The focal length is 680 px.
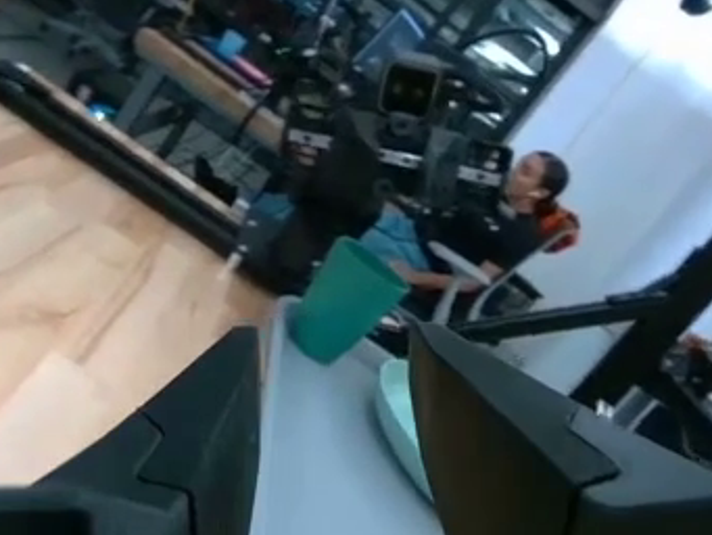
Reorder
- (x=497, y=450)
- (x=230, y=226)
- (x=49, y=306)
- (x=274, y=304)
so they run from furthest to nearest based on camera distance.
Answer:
(x=230, y=226)
(x=274, y=304)
(x=49, y=306)
(x=497, y=450)

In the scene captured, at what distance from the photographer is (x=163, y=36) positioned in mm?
1953

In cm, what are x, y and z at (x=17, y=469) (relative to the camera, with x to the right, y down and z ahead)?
(-15.2, 9.1, 29.1)

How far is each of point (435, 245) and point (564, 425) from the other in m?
2.433

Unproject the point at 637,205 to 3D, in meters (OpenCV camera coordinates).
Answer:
(1.859, -0.418, 4.747)

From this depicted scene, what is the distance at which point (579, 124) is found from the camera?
190.72 inches

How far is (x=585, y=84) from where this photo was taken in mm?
4834

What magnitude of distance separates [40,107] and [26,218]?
24.2cm

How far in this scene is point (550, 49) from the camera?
16.392 ft

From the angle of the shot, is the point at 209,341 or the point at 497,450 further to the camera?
the point at 209,341

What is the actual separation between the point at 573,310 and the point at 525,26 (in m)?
4.754

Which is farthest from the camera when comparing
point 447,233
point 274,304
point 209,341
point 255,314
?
point 447,233

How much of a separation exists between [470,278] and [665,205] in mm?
2786

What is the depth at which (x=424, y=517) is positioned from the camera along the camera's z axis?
20.45 inches

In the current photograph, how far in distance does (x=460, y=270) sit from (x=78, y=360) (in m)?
2.163

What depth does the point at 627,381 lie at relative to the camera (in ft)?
2.570

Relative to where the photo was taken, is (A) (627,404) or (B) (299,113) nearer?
(B) (299,113)

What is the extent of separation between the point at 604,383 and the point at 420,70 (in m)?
0.434

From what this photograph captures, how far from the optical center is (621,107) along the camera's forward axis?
4.767m

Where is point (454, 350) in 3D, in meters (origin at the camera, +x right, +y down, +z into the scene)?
(0.013, 0.011, 0.097)

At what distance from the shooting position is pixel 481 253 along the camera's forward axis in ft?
8.225

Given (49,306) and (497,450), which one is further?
(49,306)

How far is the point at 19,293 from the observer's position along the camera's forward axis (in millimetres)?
400
